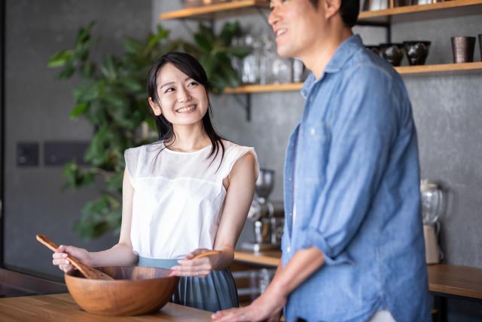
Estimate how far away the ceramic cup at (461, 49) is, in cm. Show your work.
Opposite edges: (463, 36), (463, 62)
Actual size ≈ 11.3 cm
Size in pixels = 62 - 36 = 26 px
Focal length ≈ 780 px
Depth = focal length × actual size / size in pixels = 780 × 11.3 / 26 = 339.0 cm
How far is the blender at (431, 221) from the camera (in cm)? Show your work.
Opposite edges: (431, 181), (436, 263)
Actual size ≈ 37.8 cm
Size in pixels = √((436 - 431)² + (263 - 181)²) = 82 px
Depth = focal length × actual size / size in pixels = 780 × 37.8 / 82 = 359.6 cm
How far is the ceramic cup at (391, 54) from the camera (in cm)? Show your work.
Opposite edges: (380, 54), (404, 54)
Actual size ≈ 10.7 cm
Size in pixels = 404 - 380 = 24 px
Depth = focal length × actual size / size in pixels = 780 × 10.7 / 24 = 347.8 cm
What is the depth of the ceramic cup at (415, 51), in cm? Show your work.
Opposite edges: (402, 43), (431, 43)
Actual size ≈ 12.5 cm
Size in pixels = 431 - 402 = 29 px
Depth = focal length × actual size / size in pixels = 780 × 12.5 / 29 = 336.2 cm
